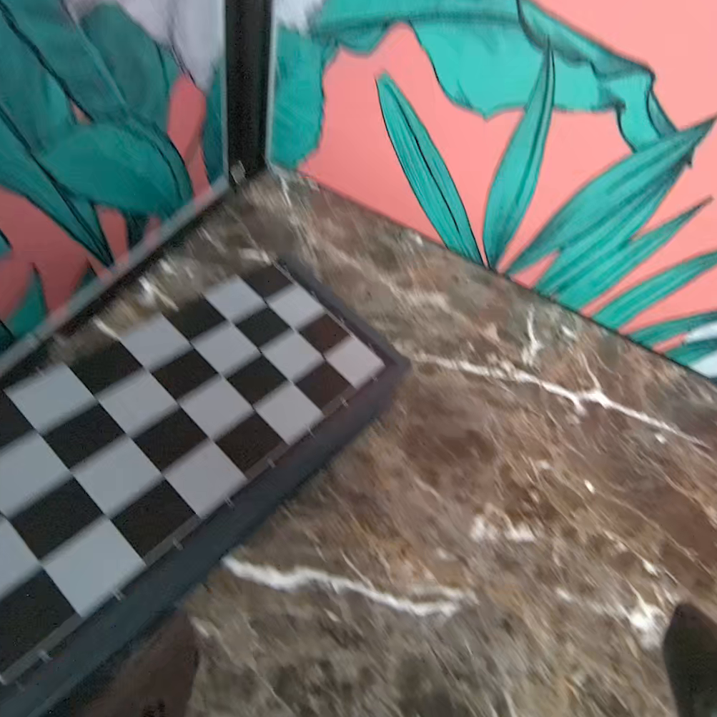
Depth-wise, along the approach, the chessboard located at (x=136, y=424) lies in front of the fingers by 0.146 metres.
With respect to the fingers, the chessboard located at (x=136, y=424) is located on the left.
